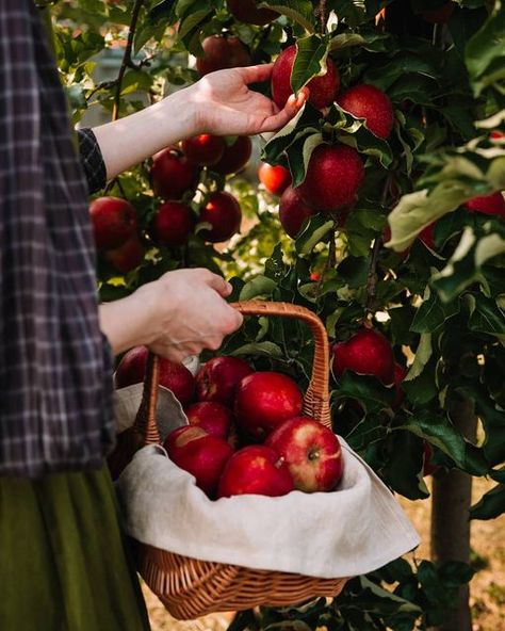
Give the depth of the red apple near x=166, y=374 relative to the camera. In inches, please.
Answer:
62.0 inches
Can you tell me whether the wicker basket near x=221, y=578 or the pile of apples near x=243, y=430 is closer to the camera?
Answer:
The wicker basket
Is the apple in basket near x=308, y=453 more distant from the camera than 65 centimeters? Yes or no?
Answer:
Yes
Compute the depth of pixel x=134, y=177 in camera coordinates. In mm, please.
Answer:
2267 millimeters
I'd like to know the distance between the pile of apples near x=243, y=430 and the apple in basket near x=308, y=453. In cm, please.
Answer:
14.5 centimeters
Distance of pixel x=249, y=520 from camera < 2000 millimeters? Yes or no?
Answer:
Yes
